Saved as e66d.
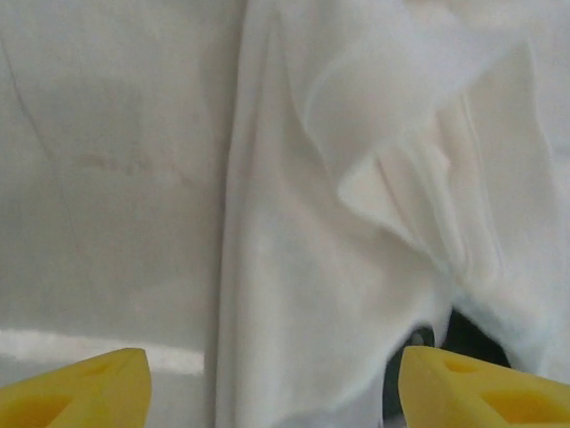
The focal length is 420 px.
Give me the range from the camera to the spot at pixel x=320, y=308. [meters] 0.160
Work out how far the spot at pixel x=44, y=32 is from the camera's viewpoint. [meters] 0.106
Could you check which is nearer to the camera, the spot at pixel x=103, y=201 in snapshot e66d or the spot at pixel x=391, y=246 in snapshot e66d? spot at pixel x=103, y=201 in snapshot e66d
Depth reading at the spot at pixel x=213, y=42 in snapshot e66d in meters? 0.125
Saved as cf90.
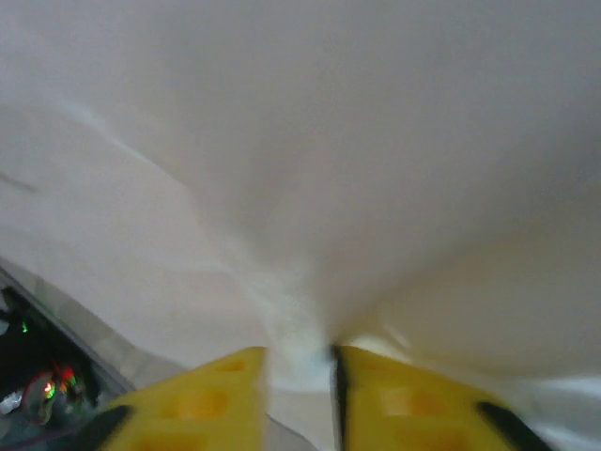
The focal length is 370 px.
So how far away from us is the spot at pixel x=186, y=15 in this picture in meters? 0.107
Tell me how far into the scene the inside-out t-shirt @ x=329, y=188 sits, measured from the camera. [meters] 0.100
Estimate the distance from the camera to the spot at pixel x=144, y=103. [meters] 0.135
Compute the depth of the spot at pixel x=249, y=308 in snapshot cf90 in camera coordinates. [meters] 0.145
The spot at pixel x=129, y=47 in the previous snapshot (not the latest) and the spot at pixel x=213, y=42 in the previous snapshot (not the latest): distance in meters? 0.025
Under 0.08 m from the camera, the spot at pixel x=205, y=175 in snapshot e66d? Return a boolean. False
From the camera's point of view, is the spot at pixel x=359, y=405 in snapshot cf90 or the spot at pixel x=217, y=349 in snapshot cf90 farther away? spot at pixel x=217, y=349 in snapshot cf90
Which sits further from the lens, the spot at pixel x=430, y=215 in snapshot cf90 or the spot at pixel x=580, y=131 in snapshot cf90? spot at pixel x=430, y=215 in snapshot cf90
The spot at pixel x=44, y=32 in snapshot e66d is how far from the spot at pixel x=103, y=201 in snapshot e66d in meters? 0.048
